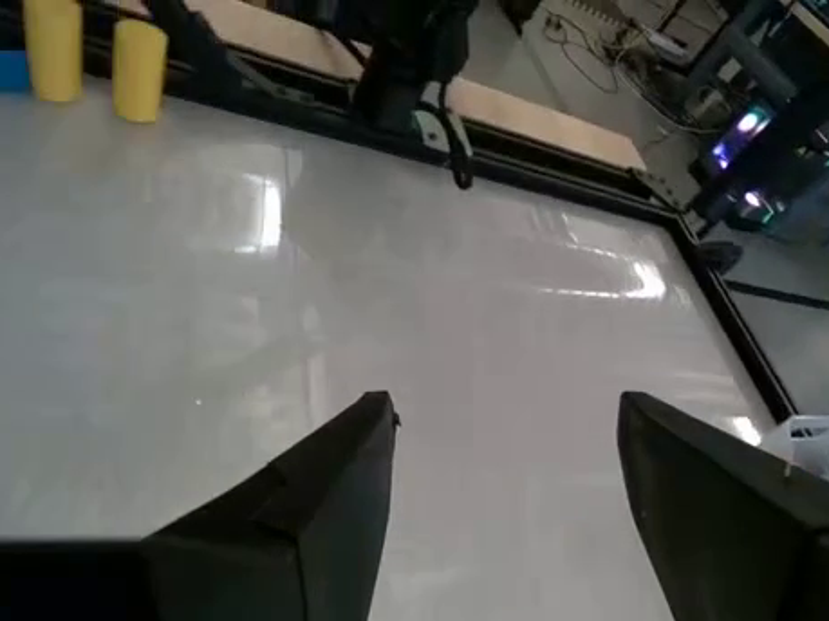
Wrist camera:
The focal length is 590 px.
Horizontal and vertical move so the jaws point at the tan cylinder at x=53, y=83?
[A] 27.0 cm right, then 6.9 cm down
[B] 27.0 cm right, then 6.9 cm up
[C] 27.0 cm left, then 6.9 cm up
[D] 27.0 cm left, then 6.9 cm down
C

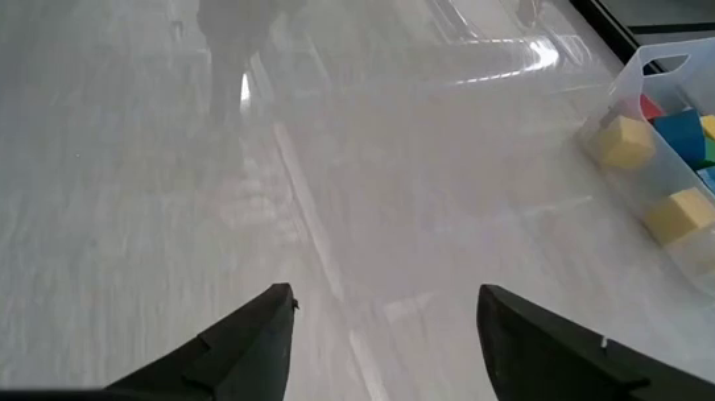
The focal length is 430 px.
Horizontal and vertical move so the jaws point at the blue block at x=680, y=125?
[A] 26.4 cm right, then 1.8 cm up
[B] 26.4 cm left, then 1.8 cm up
A

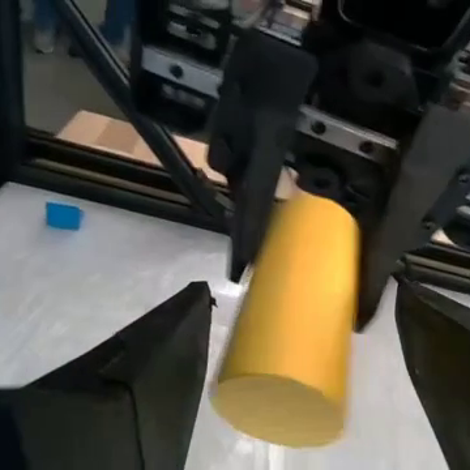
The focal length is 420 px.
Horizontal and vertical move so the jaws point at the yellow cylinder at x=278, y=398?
0.6 cm left, then 0.6 cm down.

